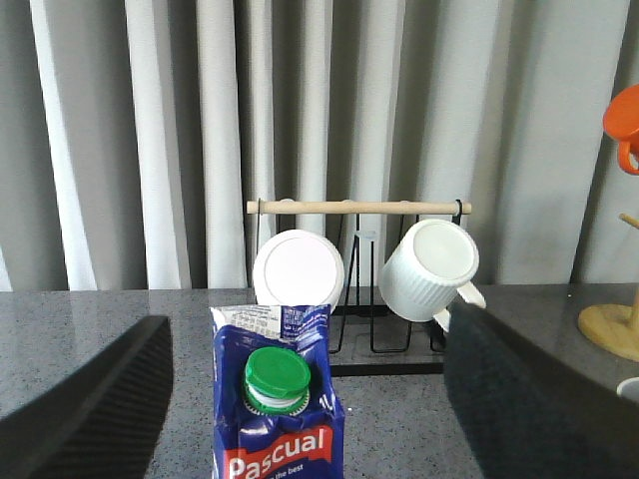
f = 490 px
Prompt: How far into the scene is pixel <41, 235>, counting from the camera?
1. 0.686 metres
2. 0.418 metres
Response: 1

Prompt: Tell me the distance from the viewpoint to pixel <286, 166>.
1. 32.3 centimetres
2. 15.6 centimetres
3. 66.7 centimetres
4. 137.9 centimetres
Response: 3

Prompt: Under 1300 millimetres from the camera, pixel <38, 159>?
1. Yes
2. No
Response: 1

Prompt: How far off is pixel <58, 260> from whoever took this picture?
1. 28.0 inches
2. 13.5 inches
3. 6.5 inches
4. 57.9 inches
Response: 1

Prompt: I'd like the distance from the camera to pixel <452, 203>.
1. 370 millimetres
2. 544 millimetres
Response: 2

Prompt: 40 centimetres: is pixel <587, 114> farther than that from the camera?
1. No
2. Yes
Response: 2

